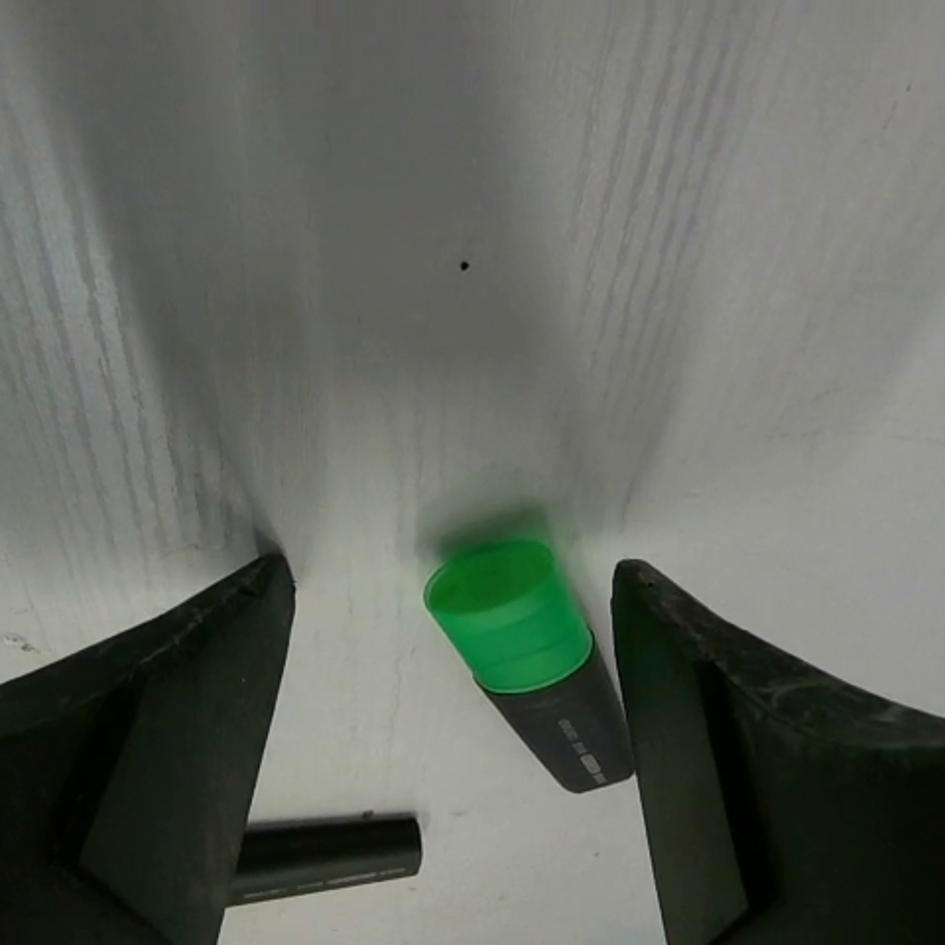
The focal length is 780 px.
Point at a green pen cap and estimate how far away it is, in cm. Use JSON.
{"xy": [506, 613], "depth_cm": 14.2}
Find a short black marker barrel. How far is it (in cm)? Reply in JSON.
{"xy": [566, 727], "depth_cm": 17.9}
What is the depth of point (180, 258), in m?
0.103
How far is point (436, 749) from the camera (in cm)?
21.0
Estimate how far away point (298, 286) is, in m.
0.108
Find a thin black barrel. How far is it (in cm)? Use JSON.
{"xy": [321, 853], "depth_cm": 22.8}
